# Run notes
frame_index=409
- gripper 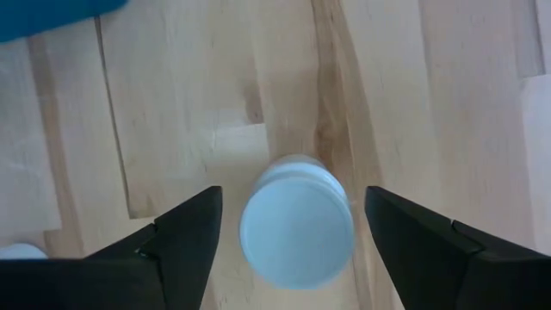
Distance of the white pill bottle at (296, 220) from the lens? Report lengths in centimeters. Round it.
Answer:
roughly 8 centimeters
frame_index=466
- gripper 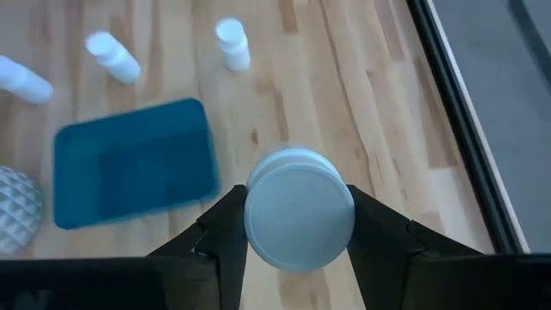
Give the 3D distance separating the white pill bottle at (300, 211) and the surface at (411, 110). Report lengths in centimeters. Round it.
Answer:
roughly 38 centimeters
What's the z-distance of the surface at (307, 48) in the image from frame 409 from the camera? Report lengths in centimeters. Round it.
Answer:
roughly 15 centimeters
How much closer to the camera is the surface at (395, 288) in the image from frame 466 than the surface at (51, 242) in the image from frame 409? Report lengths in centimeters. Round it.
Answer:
10 centimeters
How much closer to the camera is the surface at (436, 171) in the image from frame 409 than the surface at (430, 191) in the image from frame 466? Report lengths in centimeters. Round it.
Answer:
22 centimeters
